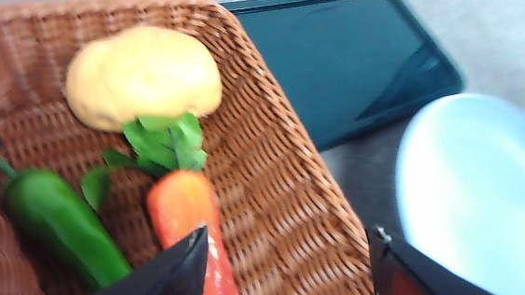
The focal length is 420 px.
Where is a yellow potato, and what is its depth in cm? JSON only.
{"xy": [143, 71], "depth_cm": 24.7}
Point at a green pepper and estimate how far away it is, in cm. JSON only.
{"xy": [41, 202], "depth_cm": 21.8}
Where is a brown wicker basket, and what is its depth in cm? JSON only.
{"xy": [292, 230], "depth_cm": 27.4}
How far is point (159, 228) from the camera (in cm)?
23.9
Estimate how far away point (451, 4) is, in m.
0.557
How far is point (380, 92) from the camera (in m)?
0.415
